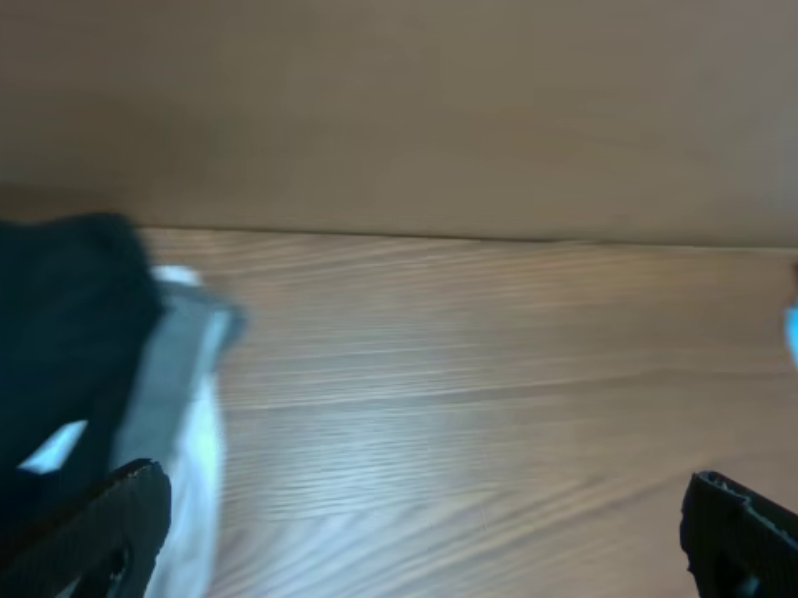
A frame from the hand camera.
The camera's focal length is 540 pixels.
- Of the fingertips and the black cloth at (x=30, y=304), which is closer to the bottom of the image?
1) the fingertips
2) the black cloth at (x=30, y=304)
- 1)
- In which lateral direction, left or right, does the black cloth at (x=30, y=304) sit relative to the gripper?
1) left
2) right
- 1)
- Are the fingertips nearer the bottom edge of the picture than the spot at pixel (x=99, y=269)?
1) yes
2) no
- 1)
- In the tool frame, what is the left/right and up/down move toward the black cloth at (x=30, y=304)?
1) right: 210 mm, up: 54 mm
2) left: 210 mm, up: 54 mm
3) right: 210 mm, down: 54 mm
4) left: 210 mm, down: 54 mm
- 4)
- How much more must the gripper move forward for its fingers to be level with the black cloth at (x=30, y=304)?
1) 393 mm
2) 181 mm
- 2)
